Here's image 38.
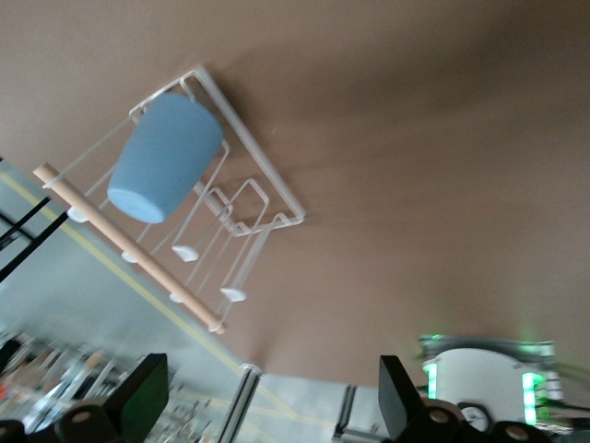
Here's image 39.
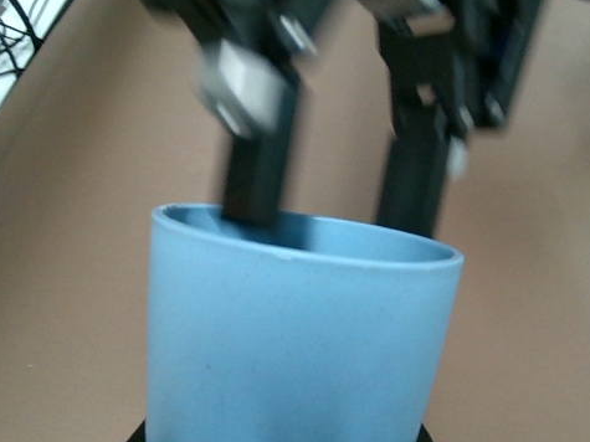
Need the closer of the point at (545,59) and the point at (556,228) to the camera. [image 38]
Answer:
the point at (545,59)
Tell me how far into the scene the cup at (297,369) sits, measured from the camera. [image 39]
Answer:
4.0 inches
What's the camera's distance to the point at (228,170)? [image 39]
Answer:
5.6 inches
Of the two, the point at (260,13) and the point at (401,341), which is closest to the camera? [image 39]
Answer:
the point at (401,341)
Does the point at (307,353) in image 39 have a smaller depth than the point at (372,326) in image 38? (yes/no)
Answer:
yes
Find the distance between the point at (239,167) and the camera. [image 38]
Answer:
18.2 inches
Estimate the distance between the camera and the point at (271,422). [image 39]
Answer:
4.1 inches
